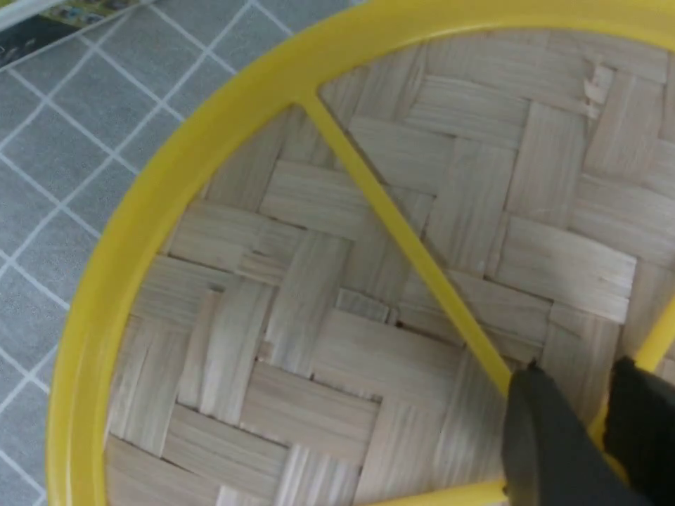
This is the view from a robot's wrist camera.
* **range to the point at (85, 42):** 37.2 cm.
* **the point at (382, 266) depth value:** 13.5 cm.
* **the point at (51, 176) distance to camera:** 36.3 cm.
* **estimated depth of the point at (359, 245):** 13.7 cm.
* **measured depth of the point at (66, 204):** 36.0 cm.
